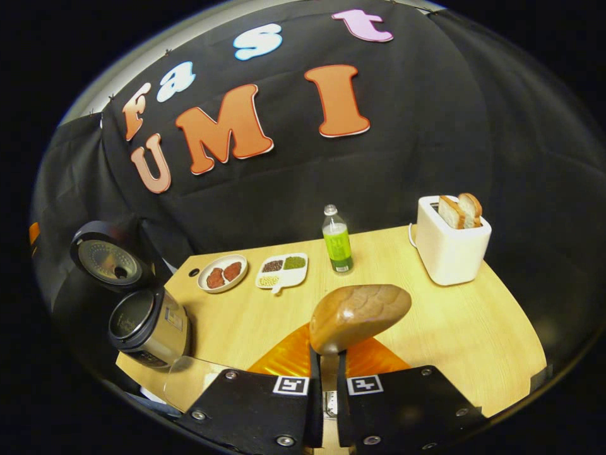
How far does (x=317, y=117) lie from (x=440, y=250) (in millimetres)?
550

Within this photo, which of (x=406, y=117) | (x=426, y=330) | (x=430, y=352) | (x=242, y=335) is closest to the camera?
(x=430, y=352)

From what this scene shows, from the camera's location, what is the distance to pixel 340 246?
18.57 inches

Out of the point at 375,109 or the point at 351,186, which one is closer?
the point at 375,109

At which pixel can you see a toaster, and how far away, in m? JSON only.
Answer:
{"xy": [451, 243], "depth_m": 0.300}

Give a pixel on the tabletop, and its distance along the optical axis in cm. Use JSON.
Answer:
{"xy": [463, 328], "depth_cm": 24.0}

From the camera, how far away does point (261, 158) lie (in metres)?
0.652

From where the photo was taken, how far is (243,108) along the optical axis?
1.794 ft

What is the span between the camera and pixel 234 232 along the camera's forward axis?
0.843 m

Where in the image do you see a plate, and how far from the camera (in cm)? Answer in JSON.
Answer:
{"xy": [222, 272], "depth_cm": 67.6}

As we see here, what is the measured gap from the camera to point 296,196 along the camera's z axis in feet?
2.341

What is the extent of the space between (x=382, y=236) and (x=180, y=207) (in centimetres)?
86.2

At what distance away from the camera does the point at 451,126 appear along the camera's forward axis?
0.464 metres

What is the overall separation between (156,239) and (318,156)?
1036 mm

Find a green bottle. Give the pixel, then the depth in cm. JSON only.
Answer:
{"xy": [337, 241], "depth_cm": 46.7}

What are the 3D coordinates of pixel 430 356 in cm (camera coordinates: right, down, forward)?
(21.0, 25.1, 22.4)

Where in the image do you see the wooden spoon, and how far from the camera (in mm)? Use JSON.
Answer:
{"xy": [359, 316], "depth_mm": 68}

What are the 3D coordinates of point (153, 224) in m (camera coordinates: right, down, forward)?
(-0.834, -0.027, 0.891)

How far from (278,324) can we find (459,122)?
0.892 m

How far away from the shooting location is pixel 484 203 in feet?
1.857

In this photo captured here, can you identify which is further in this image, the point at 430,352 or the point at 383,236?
the point at 383,236

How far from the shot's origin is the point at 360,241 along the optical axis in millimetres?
647

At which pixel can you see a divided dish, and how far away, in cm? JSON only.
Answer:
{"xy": [282, 266], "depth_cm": 61.2}
